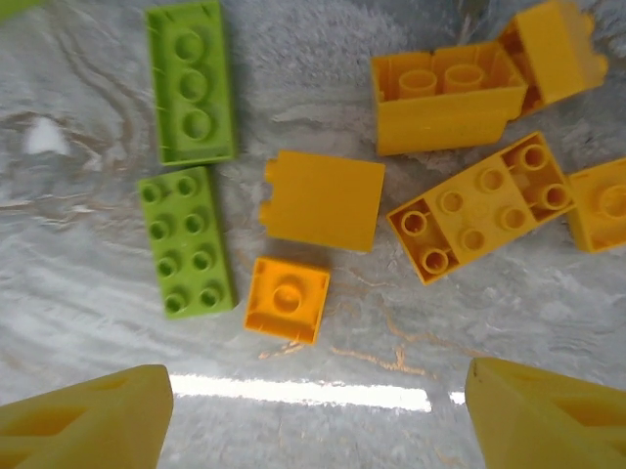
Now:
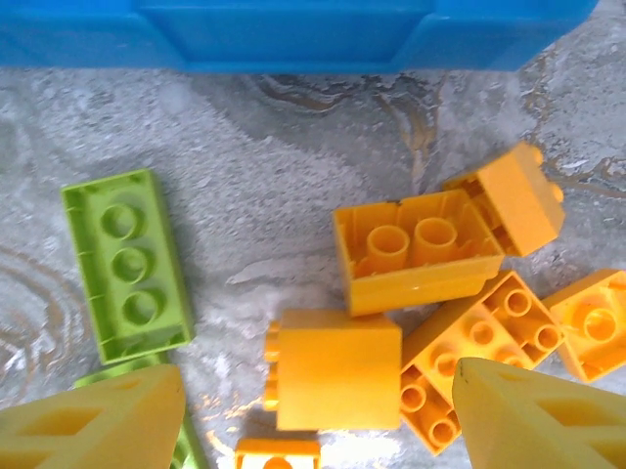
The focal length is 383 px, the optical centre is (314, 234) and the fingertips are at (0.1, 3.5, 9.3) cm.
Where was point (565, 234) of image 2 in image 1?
[603, 118]
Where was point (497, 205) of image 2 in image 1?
[529, 50]
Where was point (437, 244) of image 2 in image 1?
[463, 82]
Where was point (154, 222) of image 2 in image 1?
[217, 51]
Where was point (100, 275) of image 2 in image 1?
[167, 93]
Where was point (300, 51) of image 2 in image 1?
out of view
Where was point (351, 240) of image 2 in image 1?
[385, 84]
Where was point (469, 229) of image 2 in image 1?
[499, 75]
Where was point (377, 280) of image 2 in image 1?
[401, 105]
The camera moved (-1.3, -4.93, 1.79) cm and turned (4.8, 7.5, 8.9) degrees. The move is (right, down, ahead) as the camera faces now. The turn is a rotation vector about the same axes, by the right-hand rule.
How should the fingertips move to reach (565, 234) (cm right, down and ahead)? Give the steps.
Match in image 1: (603, 118)
Lens distortion: small
Without the rotation = (603, 118) rotated by (-4.8, -7.5, -8.9) degrees = (509, 125)
Parallax in y = 125 - 234 = -109 px
Pixels from centre = 125 - 234 = -109 px
Depth = (focal length × move down - pixels from centre × move ahead) / parallax = (383 × (-4.93) - (-109) × 1.79) / (-109) = (-1888.19 - (-195.11)) / (-109) = -1693.08 / (-109) = 15.5 cm
Right of the camera ≈ 10.3 cm
Down from the camera ≈ 0.0 cm
From the fingertips = (right, down, depth) - fingertips = (10.3, 0.0, 15.5) - (0.1, 3.5, 9.3) = (10.2, -3.5, 6.2) cm
Is that point where the fingertips would close? no
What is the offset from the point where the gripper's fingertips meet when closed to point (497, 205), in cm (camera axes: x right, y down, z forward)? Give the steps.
Match in image 1: (529, 50)
Lens distortion: small
Without the rotation = (529, 50) rotated by (-4.8, -7.5, -8.9) degrees = (436, 73)
Parallax in y = 73 - 205 = -132 px
Pixels from centre = 73 - 234 = -161 px
Depth = (focal length × move down - pixels from centre × move ahead) / parallax = (383 × (-4.93) - (-161) × 1.79) / (-132) = (-1888.19 - (-288.19)) / (-132) = -1600 / (-132) = 12.1 cm
Right of the camera = (x - centre x) × depth / focal length = (497 - 314) × 12.1 / 383 = 5.8 cm
Down from the camera = (y - centre y) × depth / focal length = (205 - 234) × 12.1 / 383 = -0.9 cm
From the fingertips = (right, down, depth) - fingertips = (5.8, -0.9, 12.1) - (0.1, 3.5, 9.3) = (5.7, -4.4, 2.8) cm
Is that point where the fingertips would close? no
